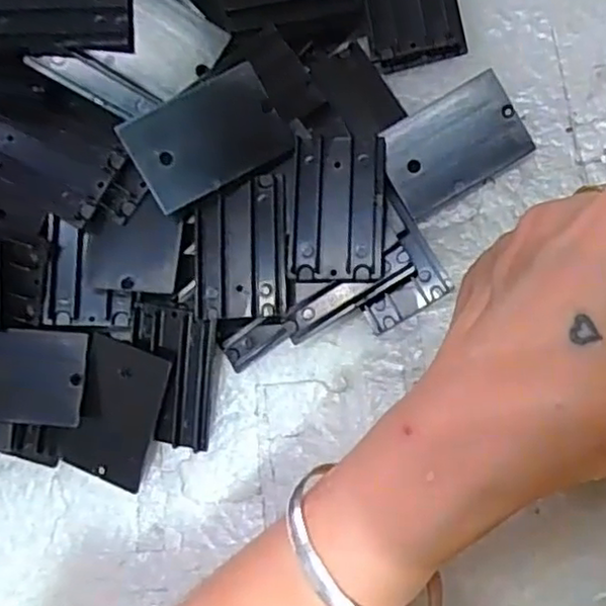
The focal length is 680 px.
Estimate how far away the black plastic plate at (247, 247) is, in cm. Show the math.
Edge pixels: (256, 176), (260, 320)
Real size ≈ 5.5 cm
Size in the image = √((260 − 256)² + (320 − 176)²) = 144 px
Depth = focal length × real size ÷ size in the image = 680 × 5.5 ÷ 144 = 26.0 cm
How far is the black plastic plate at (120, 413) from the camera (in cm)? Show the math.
Edge pixels: (136, 347), (93, 475)
Real size ≈ 5.3 cm
Size in the image = √((136 − 93)² + (475 − 347)²) = 135 px
Depth = focal length × real size ÷ size in the image = 680 × 5.3 ÷ 135 = 26.7 cm
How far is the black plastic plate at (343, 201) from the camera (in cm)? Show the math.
Edge pixels: (338, 136), (335, 281)
Real size ≈ 5.5 cm
Size in the image = √((338 − 335)² + (281 − 136)²) = 145 px
Depth = focal length × real size ÷ size in the image = 680 × 5.5 ÷ 145 = 25.8 cm
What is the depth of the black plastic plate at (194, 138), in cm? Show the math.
Edge pixels: (139, 172), (270, 104)
Real size ≈ 5.6 cm
Size in the image = √((270 − 139)² + (172 − 104)²) = 148 px
Depth = focal length × real size ÷ size in the image = 680 × 5.6 ÷ 148 = 25.7 cm
